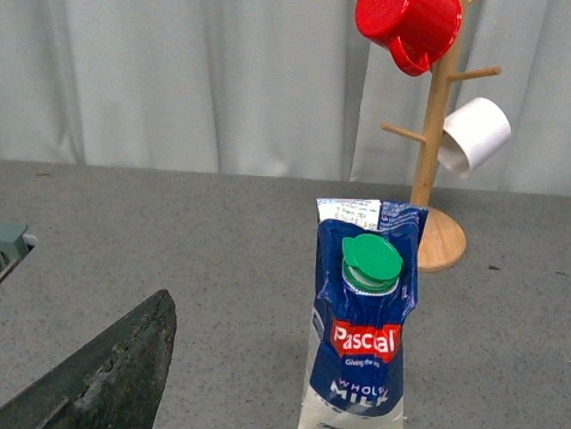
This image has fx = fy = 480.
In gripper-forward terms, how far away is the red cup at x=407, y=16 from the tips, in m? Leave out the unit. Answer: 0.343
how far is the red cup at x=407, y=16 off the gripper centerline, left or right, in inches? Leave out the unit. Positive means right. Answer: 2.2
